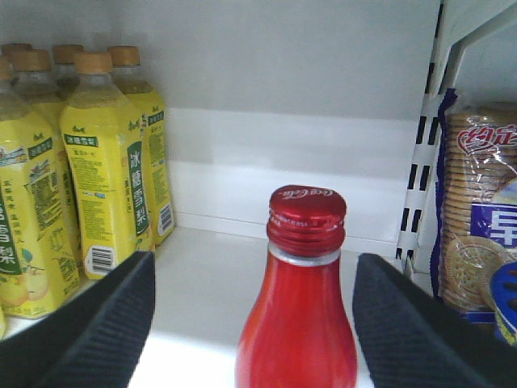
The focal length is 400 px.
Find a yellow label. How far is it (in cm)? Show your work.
Pixel: (38, 268)
Edge pixels: (39, 115), (39, 316)
Size in pixels = 316 - 115 = 201 px
Actual size ≈ 17.2 cm
Distance = focal length * actual size / size in pixels = 400 * 17.2 / 201 = 34.2 cm
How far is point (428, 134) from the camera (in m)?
0.39
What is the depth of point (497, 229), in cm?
31.5
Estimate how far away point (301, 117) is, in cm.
41.4
